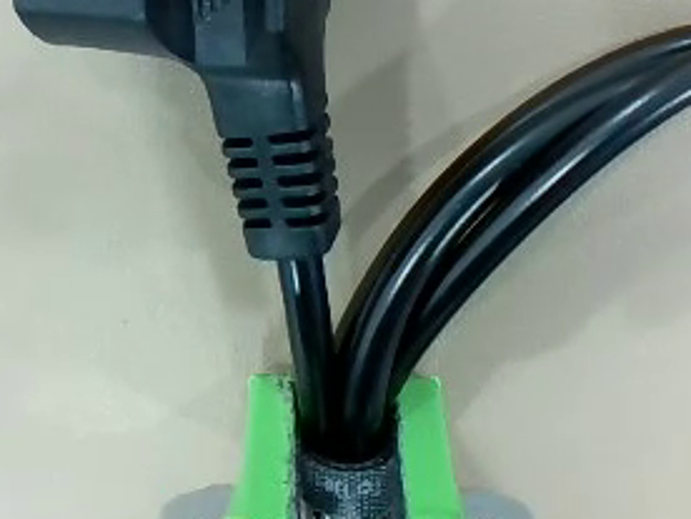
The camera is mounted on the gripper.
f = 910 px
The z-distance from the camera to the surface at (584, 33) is 13 centimeters.
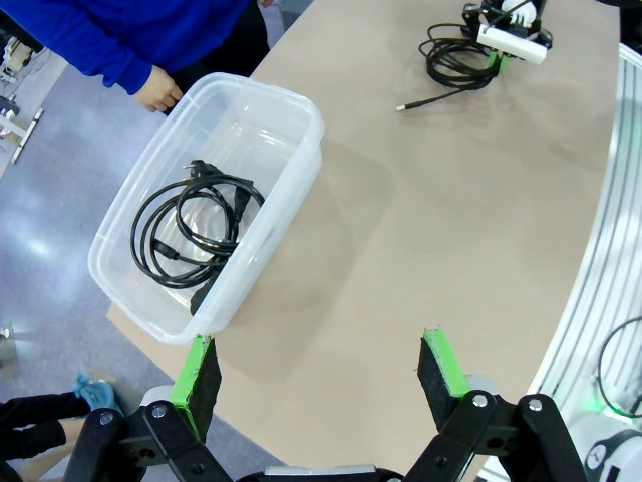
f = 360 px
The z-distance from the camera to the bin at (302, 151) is 40 centimeters.
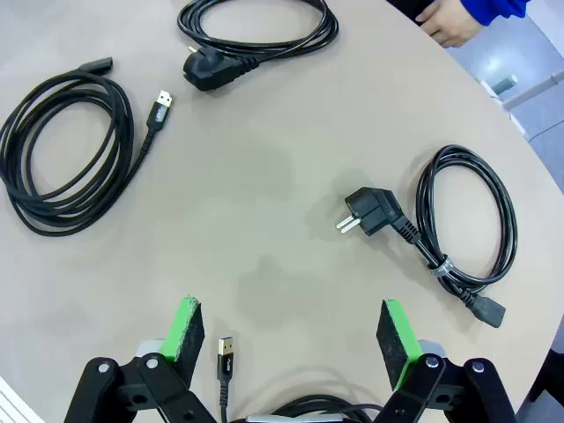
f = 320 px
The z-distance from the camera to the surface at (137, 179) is 24 centimeters.
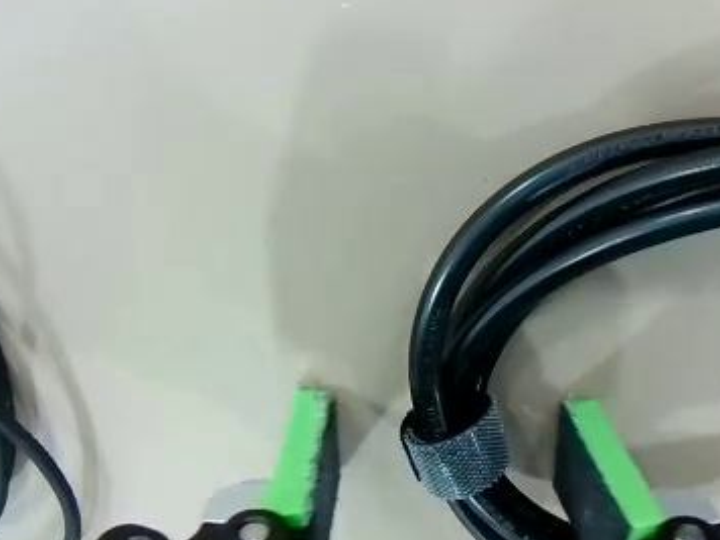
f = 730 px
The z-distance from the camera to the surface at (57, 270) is 15 centimeters.
